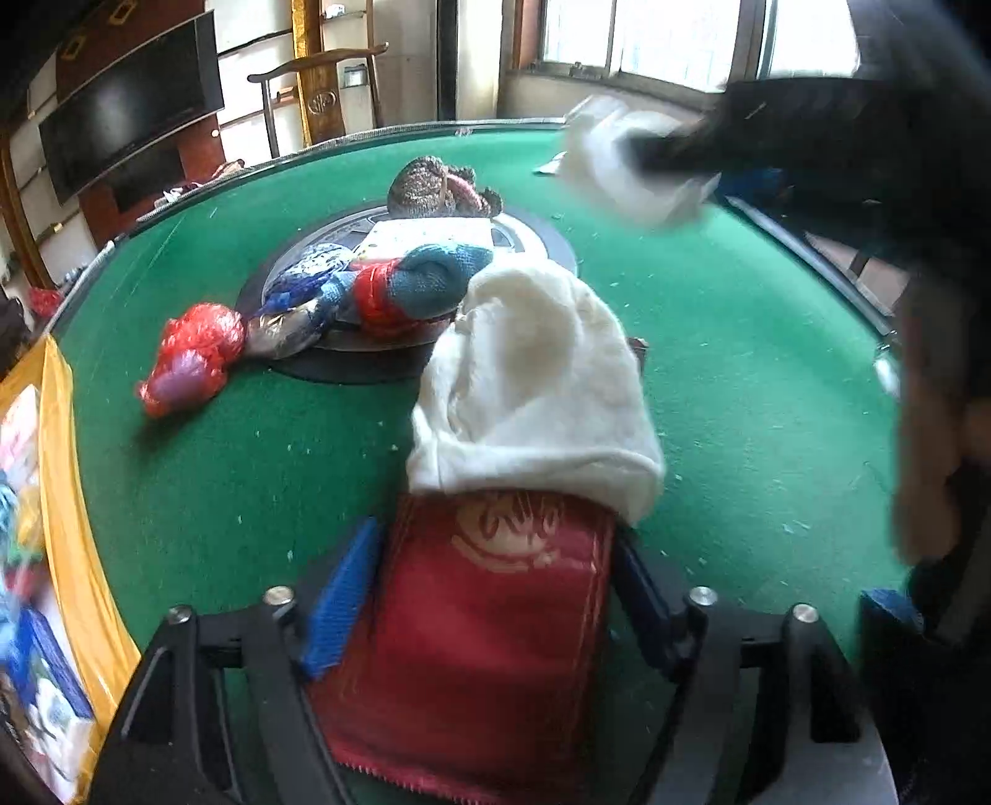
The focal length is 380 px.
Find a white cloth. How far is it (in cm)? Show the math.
Location: (533, 384)
Edges: (425, 367), (644, 399)
Size in the image = √((644 − 425)² + (399 − 367)²) = 221 px
Real size ≈ 6.8 cm
Distance = focal length × real size ÷ size in the image = 380 × 6.8 ÷ 221 = 11.7 cm
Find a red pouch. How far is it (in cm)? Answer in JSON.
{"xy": [484, 638], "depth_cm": 8.4}
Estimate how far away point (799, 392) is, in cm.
18.8
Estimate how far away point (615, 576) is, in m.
0.098
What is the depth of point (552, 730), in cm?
7.2
